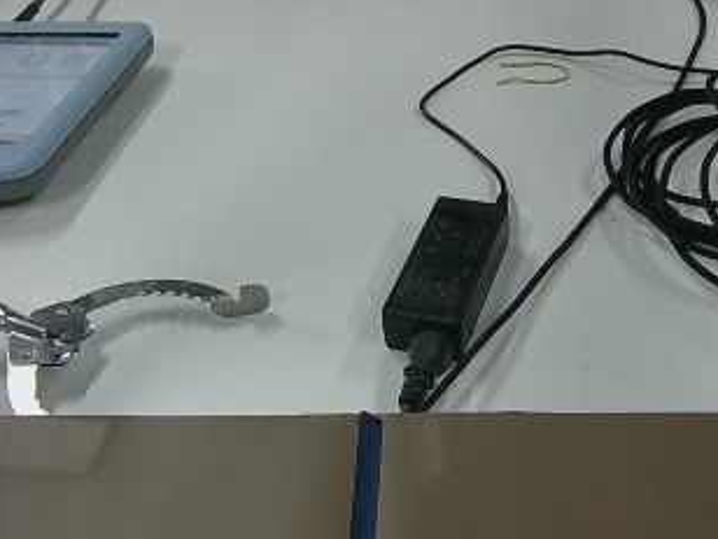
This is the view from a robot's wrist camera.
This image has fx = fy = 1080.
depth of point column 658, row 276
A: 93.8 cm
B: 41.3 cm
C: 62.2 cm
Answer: C
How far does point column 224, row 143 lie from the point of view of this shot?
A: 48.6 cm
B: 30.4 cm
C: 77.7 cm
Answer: C
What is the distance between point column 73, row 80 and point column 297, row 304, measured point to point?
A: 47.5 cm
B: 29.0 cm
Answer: B
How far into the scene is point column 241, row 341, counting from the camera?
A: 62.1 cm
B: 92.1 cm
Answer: A
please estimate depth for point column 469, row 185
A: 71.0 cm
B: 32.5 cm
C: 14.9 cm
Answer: A
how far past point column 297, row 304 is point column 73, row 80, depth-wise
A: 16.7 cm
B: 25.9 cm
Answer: A
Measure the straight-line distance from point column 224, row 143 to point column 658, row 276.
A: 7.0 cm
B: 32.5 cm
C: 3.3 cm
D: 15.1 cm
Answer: B
